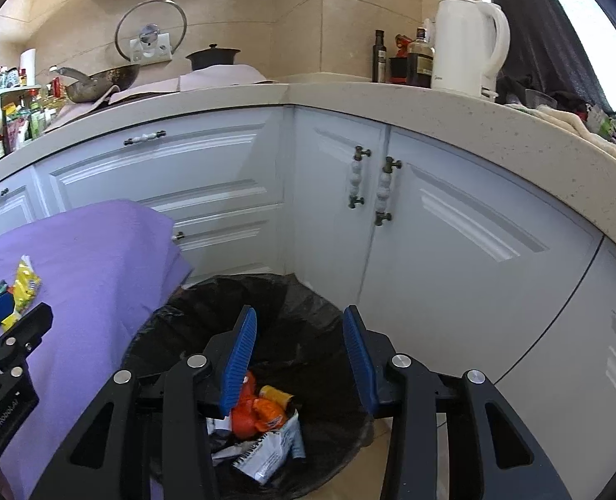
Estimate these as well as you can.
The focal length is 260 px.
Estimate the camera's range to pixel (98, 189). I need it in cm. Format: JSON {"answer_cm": 52.5}
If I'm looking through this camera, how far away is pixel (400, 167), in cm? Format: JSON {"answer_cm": 36.1}
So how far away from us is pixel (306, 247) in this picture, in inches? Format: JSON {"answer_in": 31.4}
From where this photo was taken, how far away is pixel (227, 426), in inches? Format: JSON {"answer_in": 9.9}
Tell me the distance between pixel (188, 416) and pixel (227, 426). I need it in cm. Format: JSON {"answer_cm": 27.5}
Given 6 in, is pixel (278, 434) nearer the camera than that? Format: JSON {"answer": false}
